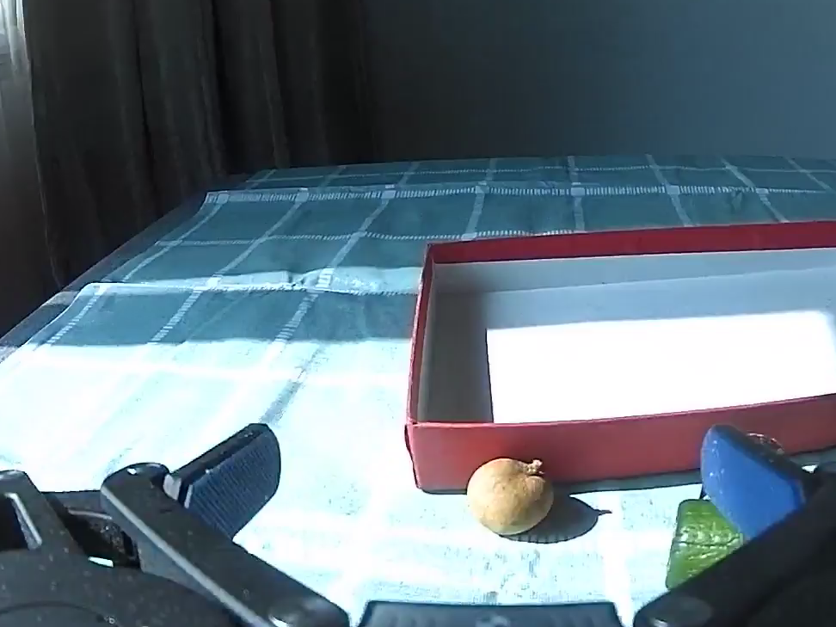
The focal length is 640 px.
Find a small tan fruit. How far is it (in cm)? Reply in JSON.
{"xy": [507, 494], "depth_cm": 21.6}
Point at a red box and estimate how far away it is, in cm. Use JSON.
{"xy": [593, 354], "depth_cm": 33.5}
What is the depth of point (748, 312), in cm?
36.7
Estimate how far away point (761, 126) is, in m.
1.18
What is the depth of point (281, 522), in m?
0.23
